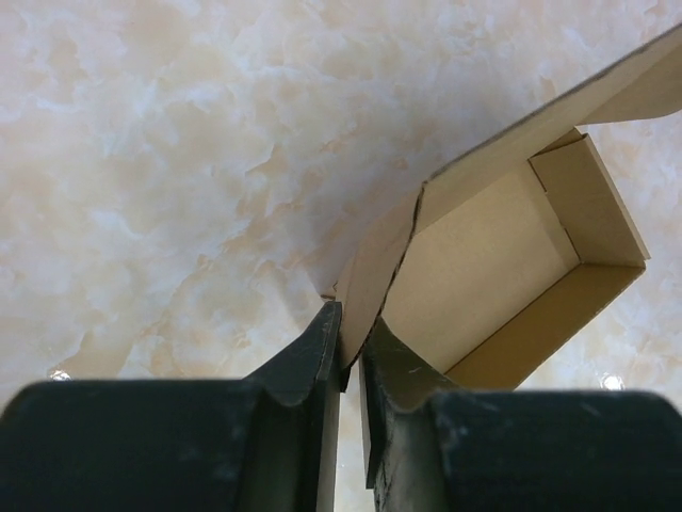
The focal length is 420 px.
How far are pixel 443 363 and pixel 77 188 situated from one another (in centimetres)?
24.1

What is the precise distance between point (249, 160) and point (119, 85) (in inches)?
3.19

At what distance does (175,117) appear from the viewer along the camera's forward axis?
9.36 inches

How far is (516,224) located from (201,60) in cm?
23.0

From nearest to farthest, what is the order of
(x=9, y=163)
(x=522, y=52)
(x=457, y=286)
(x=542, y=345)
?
(x=9, y=163) < (x=542, y=345) < (x=457, y=286) < (x=522, y=52)

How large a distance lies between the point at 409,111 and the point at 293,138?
0.267ft

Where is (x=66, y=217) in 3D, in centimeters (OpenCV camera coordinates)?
(-15.0, -2.1, 22.1)

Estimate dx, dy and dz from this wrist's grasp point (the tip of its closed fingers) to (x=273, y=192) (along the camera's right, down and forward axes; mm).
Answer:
(-45, -58, 101)

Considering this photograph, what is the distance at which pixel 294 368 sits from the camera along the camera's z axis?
0.086 m

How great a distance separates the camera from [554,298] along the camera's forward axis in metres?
0.284

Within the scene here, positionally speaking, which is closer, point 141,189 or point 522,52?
point 141,189

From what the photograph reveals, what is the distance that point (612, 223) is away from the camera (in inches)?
10.42

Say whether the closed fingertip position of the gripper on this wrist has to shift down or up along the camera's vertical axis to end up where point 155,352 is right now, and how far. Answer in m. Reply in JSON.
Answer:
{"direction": "down", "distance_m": 0.034}

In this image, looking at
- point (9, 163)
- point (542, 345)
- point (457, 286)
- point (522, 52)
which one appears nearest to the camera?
point (9, 163)

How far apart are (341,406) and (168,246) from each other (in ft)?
0.457

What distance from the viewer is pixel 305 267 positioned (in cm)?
25.4

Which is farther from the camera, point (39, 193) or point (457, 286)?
point (457, 286)

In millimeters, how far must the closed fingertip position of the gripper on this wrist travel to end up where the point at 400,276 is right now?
124

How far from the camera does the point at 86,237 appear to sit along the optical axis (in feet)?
0.731

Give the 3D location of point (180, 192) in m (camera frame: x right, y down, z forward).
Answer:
(-0.095, -0.037, 0.237)

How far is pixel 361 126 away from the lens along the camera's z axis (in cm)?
26.8

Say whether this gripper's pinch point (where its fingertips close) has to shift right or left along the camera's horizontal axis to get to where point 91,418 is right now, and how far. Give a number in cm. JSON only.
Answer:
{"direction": "left", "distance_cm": 2.1}

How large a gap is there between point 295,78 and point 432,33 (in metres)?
0.104

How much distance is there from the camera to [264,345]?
0.803 feet

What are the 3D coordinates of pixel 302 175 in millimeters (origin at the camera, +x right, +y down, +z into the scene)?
(-27, -50, 256)

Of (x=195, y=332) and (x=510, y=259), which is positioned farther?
(x=510, y=259)

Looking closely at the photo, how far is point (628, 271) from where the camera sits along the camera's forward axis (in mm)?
271
